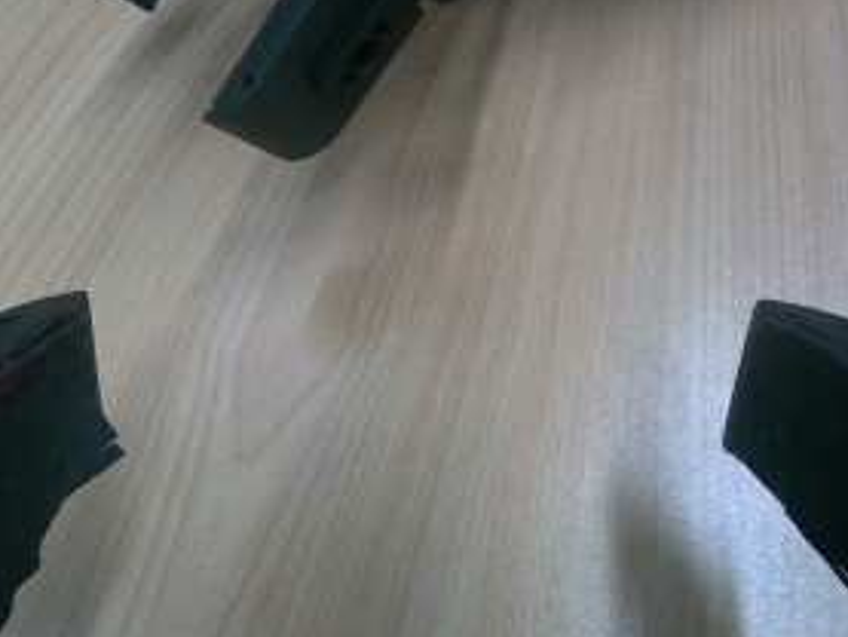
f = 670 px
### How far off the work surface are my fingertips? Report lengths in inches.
About 0.8 inches

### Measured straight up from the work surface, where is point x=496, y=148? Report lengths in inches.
About 0.0 inches

